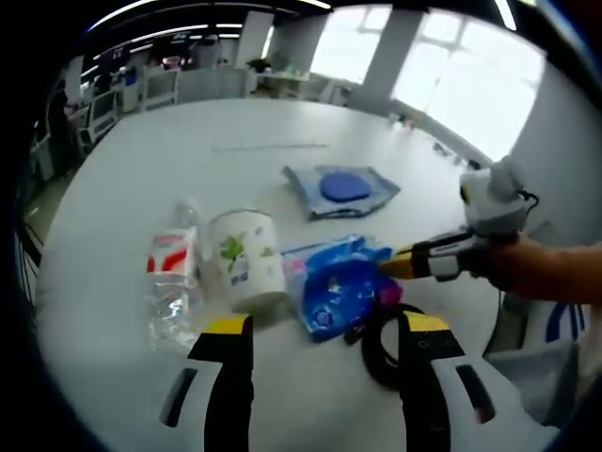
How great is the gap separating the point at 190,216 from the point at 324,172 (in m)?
0.253

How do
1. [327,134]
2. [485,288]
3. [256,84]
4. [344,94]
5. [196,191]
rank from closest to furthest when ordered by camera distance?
1. [196,191]
2. [485,288]
3. [327,134]
4. [344,94]
5. [256,84]

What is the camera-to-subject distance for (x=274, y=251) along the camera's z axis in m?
0.174

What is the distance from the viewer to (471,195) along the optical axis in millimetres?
157

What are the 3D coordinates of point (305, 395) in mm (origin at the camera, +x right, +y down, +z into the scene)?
(-13, 144, 134)

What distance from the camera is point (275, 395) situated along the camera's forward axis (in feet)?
0.419

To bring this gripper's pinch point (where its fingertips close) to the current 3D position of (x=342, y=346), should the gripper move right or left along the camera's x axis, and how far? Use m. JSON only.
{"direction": "right", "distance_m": 0.026}

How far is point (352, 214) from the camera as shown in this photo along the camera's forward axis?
317mm

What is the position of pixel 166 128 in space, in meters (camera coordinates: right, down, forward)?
(-0.455, -0.308, 0.404)

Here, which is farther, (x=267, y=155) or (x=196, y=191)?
(x=267, y=155)

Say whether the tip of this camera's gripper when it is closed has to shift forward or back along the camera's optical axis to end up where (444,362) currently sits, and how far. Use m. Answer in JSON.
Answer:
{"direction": "back", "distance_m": 0.068}

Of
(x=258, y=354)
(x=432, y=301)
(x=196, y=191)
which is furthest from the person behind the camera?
(x=196, y=191)

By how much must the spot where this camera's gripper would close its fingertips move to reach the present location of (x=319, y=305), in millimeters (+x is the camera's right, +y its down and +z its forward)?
(2, 22, 65)

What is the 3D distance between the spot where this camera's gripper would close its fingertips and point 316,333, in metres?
0.062

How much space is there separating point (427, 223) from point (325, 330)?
321mm

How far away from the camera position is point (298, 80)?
2367 millimetres

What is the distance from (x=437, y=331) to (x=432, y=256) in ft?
0.406

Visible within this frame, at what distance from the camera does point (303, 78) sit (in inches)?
93.36

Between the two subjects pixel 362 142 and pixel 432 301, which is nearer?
pixel 432 301

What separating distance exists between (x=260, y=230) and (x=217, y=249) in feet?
0.139

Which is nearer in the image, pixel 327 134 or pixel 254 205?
pixel 254 205

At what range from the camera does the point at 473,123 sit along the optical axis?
149.2cm

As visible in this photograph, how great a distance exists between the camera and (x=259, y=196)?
0.968ft

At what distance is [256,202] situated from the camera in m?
0.284

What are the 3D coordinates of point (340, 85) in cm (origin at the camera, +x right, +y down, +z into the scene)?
(30.9, -214.6, 234.2)

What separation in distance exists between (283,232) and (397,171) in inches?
16.33

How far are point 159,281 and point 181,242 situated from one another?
4.1 centimetres
